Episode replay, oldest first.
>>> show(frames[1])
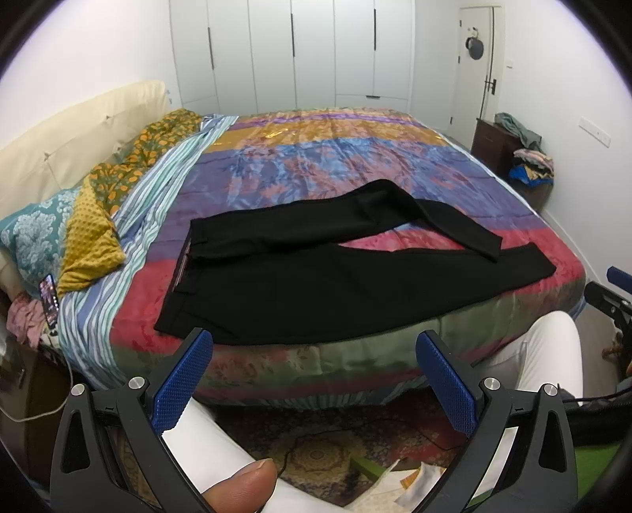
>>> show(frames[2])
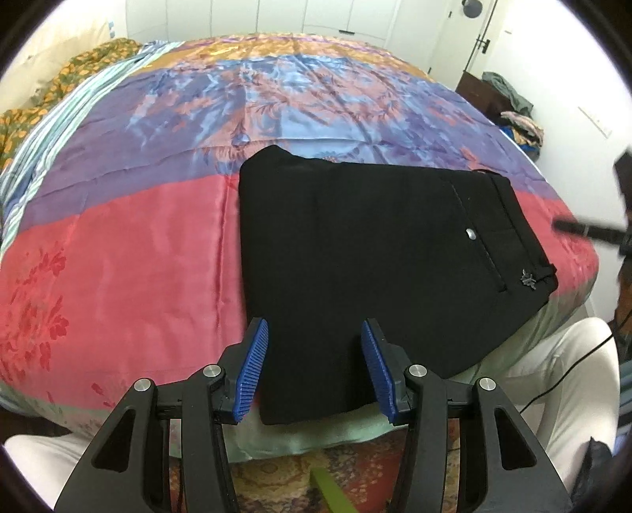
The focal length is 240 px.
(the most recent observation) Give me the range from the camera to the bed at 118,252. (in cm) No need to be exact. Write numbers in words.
Eighteen centimetres.
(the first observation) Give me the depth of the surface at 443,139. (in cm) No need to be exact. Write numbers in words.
One hundred nine centimetres.
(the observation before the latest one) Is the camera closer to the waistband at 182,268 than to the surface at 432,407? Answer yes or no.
Yes.
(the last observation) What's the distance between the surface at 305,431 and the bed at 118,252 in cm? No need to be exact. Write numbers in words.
Twenty-three centimetres.
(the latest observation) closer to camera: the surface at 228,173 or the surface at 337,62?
The surface at 228,173.
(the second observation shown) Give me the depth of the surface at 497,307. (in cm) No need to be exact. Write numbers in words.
Seventeen centimetres.
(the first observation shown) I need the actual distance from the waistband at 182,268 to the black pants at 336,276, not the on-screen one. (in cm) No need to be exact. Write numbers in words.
Thirty-three centimetres.
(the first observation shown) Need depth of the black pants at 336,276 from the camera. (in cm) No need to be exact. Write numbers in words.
Forty-five centimetres.
